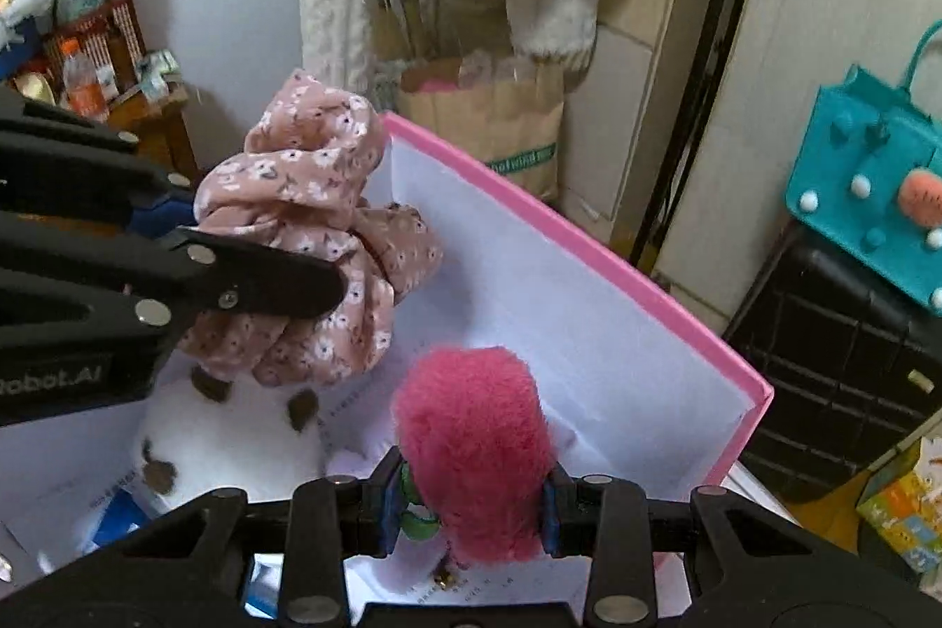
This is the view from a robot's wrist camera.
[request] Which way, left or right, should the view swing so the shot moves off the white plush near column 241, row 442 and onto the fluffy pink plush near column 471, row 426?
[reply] Right.
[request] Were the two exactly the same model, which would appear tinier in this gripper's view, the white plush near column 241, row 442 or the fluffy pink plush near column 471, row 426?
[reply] The white plush.
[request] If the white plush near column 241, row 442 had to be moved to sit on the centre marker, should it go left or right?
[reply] Right.
